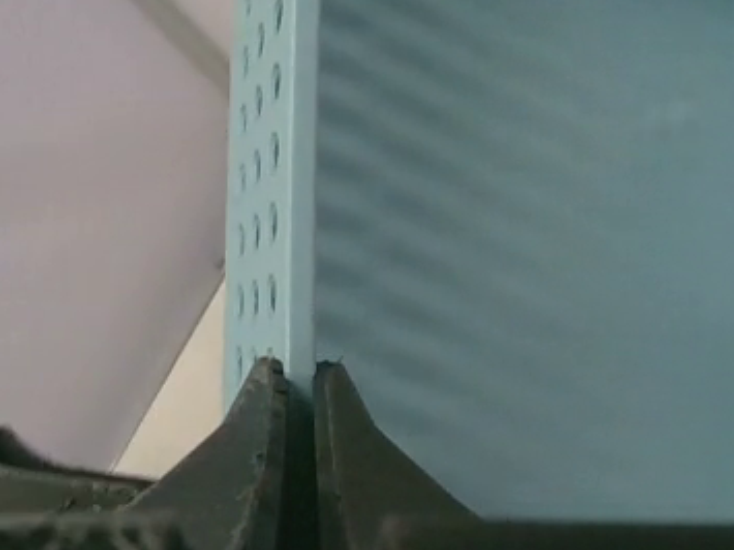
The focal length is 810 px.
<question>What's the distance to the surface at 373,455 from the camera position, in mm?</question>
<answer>About 96 mm</answer>
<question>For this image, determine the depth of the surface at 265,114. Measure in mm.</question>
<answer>About 161 mm</answer>
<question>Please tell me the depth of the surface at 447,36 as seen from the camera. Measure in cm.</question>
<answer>About 25.1 cm</answer>
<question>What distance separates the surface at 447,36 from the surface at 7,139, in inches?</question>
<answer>About 28.1 in</answer>
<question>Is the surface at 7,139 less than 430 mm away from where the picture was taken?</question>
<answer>No</answer>
